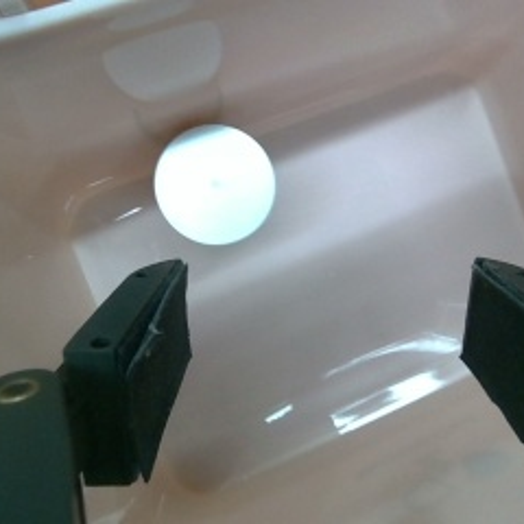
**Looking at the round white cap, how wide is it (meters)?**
0.040 metres

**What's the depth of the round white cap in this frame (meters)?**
0.159 metres

